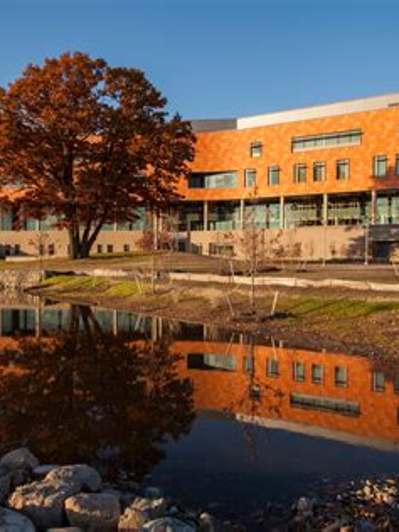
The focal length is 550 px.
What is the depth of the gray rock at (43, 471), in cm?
772.7
